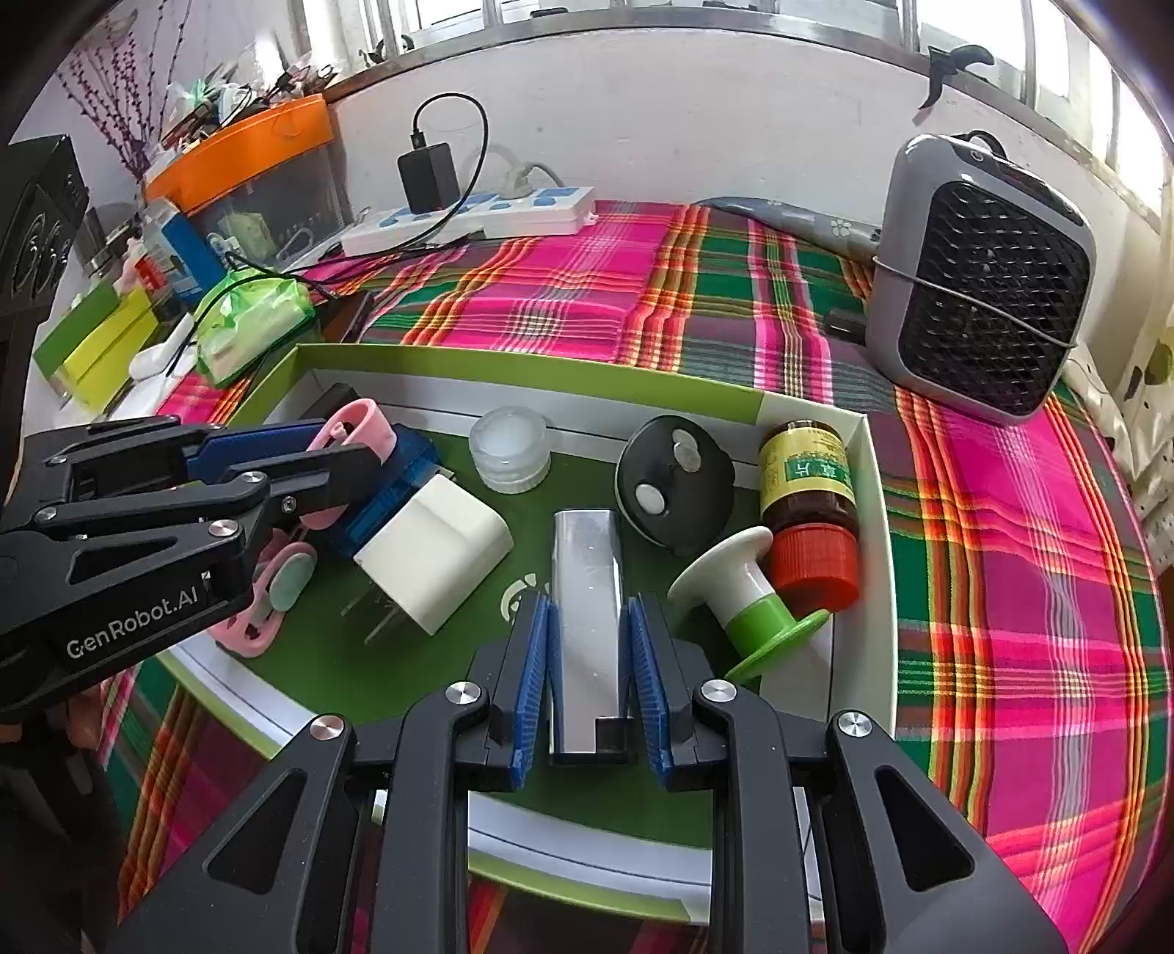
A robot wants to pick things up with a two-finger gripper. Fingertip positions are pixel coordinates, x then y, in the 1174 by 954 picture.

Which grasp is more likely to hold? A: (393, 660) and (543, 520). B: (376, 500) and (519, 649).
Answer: A

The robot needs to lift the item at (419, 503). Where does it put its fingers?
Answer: [[412, 657], [524, 517]]

